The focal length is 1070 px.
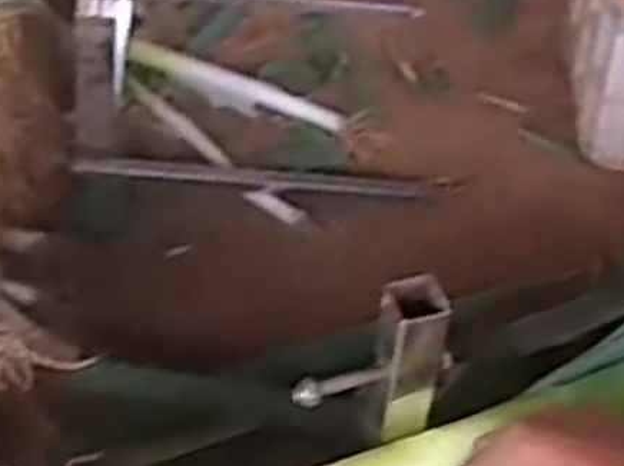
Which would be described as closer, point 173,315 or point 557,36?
point 173,315

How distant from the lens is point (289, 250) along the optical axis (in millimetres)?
1123

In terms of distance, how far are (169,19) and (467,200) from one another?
0.443 metres

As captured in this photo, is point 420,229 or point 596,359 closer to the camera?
point 596,359

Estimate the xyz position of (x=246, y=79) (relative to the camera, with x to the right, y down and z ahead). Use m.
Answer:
(-0.078, -0.185, 1.284)

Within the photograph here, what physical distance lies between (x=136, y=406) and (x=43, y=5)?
56.8 cm

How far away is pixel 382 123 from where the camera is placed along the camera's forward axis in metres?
1.218

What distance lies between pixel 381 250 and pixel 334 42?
322 millimetres

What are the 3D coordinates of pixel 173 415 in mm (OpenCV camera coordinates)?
(-120, 158, 931)

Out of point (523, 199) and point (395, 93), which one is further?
point (395, 93)

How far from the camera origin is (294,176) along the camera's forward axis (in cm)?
115.5

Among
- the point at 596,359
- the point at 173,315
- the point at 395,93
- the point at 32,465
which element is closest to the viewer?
the point at 596,359

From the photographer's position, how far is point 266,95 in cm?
126.9

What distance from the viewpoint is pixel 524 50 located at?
1362mm

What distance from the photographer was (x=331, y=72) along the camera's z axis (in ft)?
4.244

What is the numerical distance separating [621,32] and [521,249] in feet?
0.781

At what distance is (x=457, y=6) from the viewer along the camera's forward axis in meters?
1.385

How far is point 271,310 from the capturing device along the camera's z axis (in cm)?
111.1

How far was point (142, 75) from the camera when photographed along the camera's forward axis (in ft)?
4.138

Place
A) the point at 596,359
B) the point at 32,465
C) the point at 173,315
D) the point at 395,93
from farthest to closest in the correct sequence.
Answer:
the point at 395,93 → the point at 173,315 → the point at 32,465 → the point at 596,359

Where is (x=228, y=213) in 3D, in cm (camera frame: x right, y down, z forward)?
(-8.8, -2.0, 112.6)

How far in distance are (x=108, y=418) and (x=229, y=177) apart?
329 millimetres

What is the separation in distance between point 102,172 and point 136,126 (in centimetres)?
10.3
